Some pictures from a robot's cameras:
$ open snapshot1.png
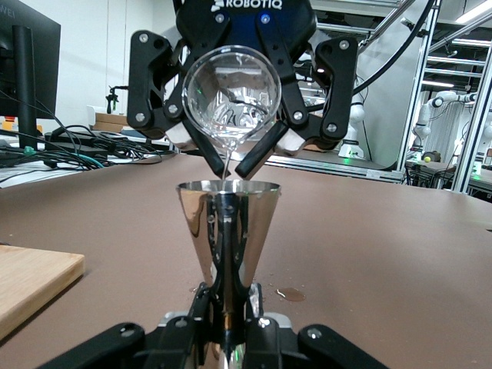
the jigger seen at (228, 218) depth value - 11.0 centimeters.
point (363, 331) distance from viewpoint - 24.7 centimeters.
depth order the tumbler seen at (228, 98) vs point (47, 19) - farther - Point (47, 19).
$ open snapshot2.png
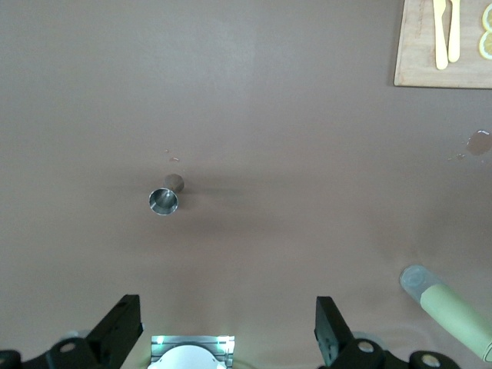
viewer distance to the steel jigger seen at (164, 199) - 50.8 centimeters.
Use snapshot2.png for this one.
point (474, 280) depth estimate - 74.4 centimeters.
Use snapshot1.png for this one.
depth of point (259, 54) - 16.3 centimeters.
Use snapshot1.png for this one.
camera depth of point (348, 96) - 18.4 centimeters.
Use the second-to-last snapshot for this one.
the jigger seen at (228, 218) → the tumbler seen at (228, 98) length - 9.5 centimeters.
